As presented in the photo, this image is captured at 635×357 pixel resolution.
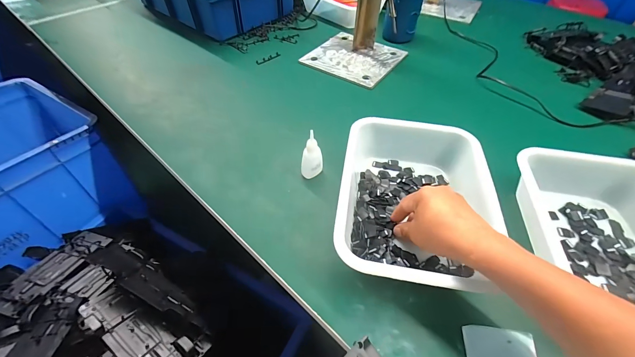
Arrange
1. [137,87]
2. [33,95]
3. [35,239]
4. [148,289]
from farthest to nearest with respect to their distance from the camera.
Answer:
[33,95] → [35,239] → [137,87] → [148,289]

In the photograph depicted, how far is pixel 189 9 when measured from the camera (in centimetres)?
72.1

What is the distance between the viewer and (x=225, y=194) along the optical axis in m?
0.417

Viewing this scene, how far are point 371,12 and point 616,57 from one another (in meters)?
0.551

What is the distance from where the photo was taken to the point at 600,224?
15.21 inches

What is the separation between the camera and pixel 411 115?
56.4 cm

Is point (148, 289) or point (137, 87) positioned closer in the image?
point (148, 289)

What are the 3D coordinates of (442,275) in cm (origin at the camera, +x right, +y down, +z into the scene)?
(12.3, 9.6, 27.7)

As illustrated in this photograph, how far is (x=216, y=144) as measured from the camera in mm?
483

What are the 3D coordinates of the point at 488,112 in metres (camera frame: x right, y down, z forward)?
(0.343, -0.133, 0.563)

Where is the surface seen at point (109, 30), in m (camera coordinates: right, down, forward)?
(-0.582, -0.415, 0.786)

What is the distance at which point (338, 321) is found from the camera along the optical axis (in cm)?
30.2

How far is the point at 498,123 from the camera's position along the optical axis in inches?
21.12

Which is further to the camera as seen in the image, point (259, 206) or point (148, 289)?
point (148, 289)

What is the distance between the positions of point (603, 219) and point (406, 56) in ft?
1.657

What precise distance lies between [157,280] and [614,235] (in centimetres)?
71.0

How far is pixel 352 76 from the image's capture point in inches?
24.66

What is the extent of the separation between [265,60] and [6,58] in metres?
1.456

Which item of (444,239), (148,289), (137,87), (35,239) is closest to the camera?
(444,239)

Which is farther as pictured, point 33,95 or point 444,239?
point 33,95

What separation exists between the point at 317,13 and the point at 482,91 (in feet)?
1.705

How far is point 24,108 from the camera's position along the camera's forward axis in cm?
90.2

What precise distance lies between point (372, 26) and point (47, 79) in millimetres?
1739
